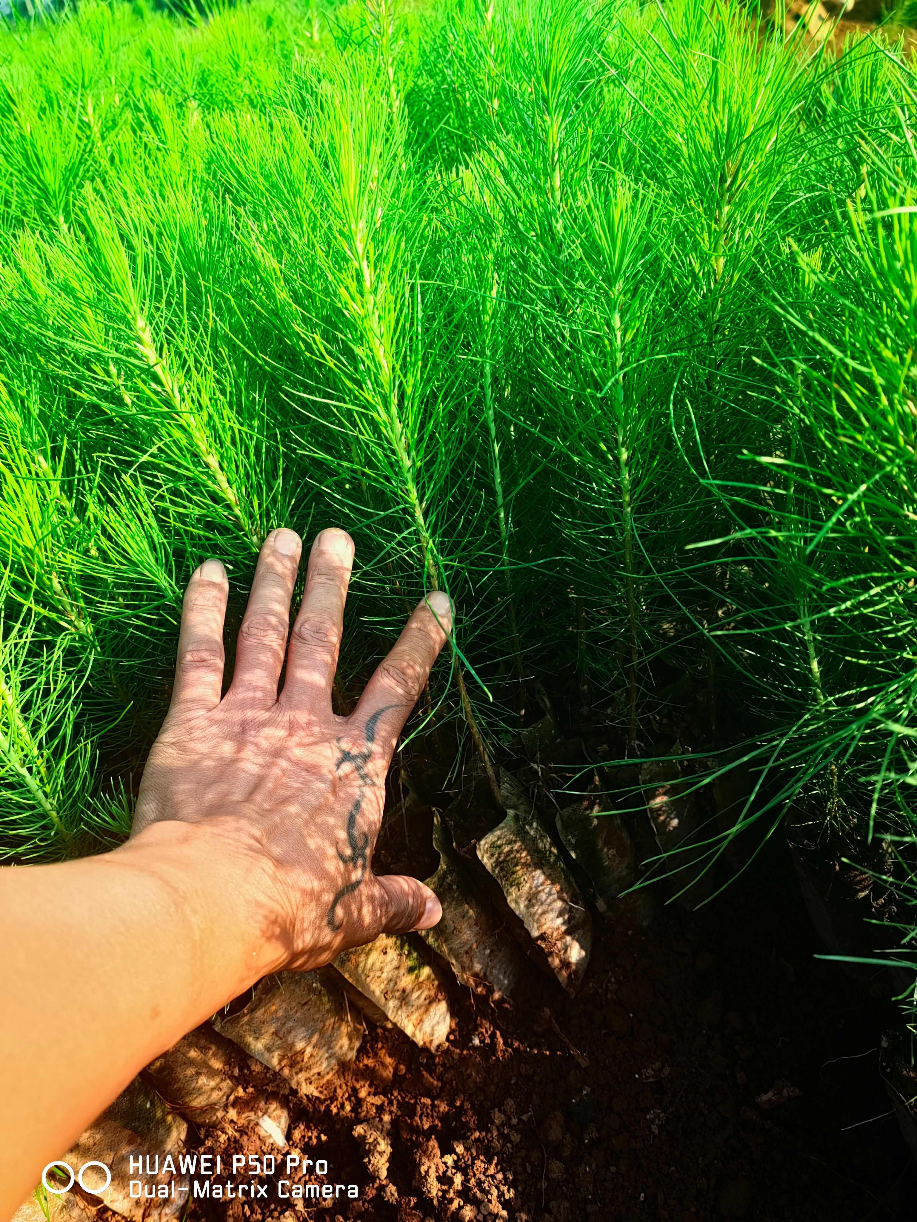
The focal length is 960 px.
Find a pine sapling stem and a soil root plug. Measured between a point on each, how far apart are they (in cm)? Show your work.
Pine sapling stem: at (626, 522), depth ≈ 42.3 cm
Soil root plug: at (538, 885), depth ≈ 47.4 cm
Gap in the image plane ≈ 17.8 cm
Depth gap = 47.4 − 42.3 = 5.1 cm
Straight-line distance = √(gap in the image plane² + depth gap²) = √(17.8² + 5.1²) = 18.5 cm
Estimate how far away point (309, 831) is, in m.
0.410
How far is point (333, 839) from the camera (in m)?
0.415
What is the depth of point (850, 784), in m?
0.449
